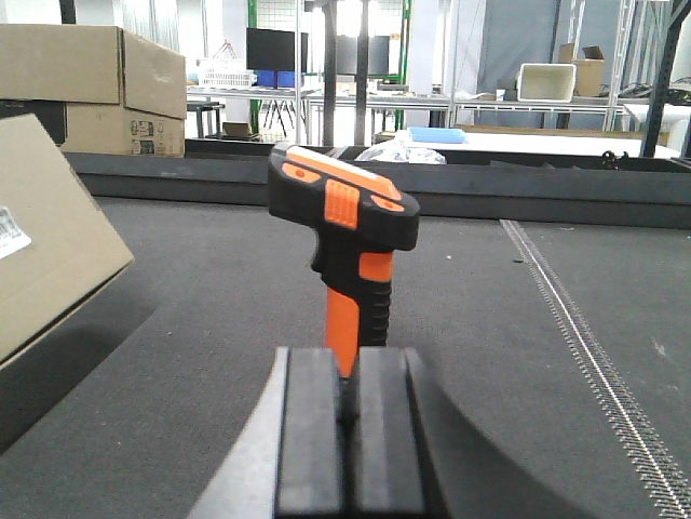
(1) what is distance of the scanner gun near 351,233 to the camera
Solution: Roughly 33.7 cm.
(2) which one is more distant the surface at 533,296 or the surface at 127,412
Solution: The surface at 533,296.
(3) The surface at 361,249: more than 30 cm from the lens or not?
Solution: Yes.
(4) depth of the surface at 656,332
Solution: Roughly 52.6 cm.
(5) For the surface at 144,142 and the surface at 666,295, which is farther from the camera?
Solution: The surface at 144,142.
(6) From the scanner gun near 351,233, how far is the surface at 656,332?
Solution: Roughly 36.8 cm.
